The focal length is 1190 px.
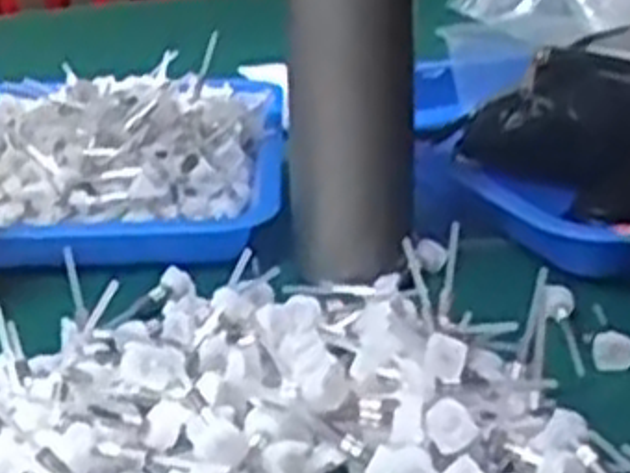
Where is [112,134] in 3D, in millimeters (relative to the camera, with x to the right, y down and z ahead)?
(-128, -64, 747)

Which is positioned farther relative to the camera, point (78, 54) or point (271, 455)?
point (78, 54)

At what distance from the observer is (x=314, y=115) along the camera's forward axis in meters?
0.622

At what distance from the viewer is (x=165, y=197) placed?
709 millimetres

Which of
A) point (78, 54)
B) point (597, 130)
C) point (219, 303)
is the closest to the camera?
point (219, 303)

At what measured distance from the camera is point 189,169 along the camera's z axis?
0.738 meters

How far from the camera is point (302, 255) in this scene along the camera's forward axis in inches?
25.36

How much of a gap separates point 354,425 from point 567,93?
317 mm

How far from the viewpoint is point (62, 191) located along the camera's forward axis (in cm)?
70.3

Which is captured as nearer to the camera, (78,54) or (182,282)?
(182,282)

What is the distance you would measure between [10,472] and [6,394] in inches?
1.92

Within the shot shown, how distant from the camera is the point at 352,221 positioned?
63.0 cm

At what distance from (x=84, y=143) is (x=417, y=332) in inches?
11.64

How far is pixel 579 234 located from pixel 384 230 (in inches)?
3.97

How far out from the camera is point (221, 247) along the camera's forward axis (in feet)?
2.163

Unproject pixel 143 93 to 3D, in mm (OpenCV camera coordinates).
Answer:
(-115, -96, 796)

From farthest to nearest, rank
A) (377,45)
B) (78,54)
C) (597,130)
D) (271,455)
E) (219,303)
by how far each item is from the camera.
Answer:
(78,54) > (597,130) > (377,45) > (219,303) > (271,455)

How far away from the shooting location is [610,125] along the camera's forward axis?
0.680m

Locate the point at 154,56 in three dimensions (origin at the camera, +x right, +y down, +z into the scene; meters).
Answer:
(-0.115, -0.128, 0.849)

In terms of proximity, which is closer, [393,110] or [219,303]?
[219,303]

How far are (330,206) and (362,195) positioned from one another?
1.8 cm

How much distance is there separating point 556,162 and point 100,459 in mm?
380

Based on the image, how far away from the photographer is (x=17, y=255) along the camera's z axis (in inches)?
25.11
